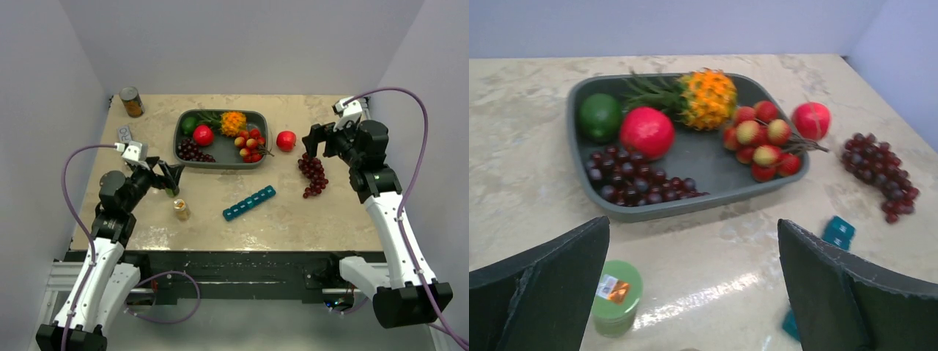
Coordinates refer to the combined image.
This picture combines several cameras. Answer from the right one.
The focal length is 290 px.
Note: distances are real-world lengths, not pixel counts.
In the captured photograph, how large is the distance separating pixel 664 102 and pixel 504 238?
28.2 centimetres

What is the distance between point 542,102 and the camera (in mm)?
483

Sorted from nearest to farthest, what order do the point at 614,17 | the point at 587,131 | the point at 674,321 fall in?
the point at 674,321 < the point at 587,131 < the point at 614,17

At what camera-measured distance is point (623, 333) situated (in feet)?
1.02

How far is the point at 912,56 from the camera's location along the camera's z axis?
738mm

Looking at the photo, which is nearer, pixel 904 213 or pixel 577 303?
pixel 577 303

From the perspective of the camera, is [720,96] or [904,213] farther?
[904,213]

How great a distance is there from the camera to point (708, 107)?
1.510 ft

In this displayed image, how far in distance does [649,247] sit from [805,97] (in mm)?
519

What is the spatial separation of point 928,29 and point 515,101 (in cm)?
92.2

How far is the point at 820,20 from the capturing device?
74.5cm

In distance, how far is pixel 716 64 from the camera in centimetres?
67.4

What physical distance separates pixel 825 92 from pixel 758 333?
0.59 m

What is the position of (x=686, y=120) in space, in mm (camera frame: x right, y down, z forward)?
(-27, -90, 475)

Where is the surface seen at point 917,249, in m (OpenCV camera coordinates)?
(0.372, 0.129, 0.488)

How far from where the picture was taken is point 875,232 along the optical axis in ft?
1.60

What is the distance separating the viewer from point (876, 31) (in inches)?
32.15
